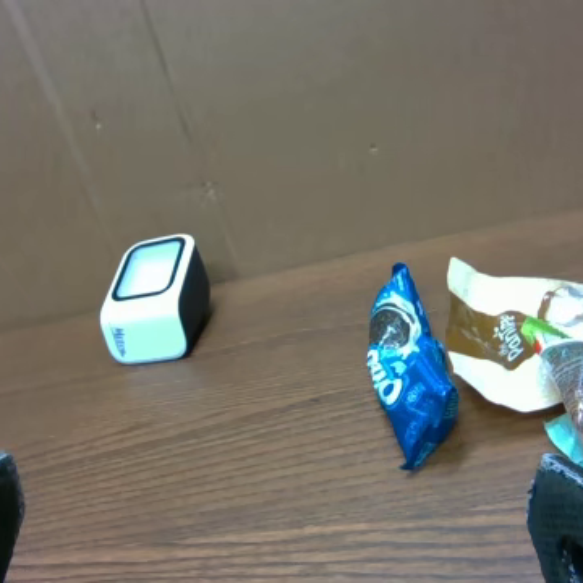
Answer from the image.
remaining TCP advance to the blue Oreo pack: 19.8 centimeters
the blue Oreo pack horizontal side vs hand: right
